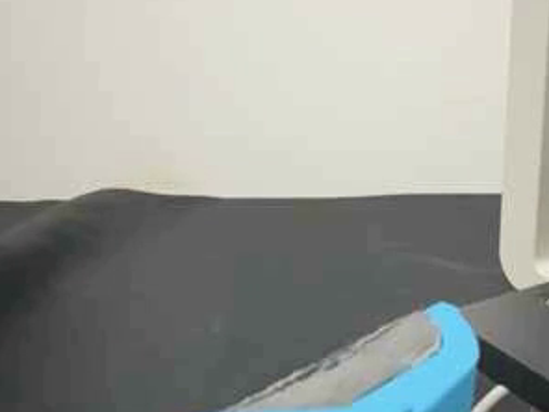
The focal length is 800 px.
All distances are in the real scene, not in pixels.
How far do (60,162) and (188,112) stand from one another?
185mm

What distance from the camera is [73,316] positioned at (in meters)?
0.758

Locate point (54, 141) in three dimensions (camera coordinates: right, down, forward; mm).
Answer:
(-273, -80, 1050)

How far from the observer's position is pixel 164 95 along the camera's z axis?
1.000m

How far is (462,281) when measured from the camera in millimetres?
784

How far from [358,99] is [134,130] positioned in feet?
0.926

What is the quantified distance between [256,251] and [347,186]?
16.9 centimetres

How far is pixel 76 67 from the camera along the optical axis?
39.71 inches

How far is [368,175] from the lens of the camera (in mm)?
990

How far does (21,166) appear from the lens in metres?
1.073

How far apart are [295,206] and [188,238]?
160 millimetres

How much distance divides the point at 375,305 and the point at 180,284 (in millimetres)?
201

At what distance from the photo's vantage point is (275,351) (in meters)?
0.677

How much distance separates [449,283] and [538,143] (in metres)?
0.490

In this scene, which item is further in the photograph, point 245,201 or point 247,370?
point 245,201

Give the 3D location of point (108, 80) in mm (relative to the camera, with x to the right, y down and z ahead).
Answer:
(-198, -151, 1007)

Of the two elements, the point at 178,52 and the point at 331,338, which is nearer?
the point at 331,338

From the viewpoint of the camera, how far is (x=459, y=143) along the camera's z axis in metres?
0.957

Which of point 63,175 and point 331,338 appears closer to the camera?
point 331,338

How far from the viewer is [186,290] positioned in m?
0.803

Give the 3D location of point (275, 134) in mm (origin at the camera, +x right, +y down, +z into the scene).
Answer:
(2, -87, 991)
